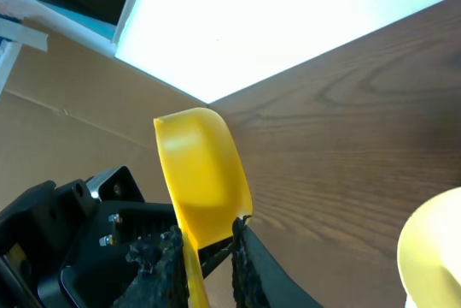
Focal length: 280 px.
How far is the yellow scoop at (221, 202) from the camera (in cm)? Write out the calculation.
Actual size ≈ 3.1 cm
Opposite edges: (175, 213), (249, 196)
Apparent size = √((249 - 175)² + (213 - 196)²) = 76 px
Depth = focal length · actual size / apparent size = 280 · 3.1 / 76 = 11.4 cm
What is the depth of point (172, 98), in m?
0.950
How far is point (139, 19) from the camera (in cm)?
67.0
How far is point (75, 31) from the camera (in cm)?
84.0
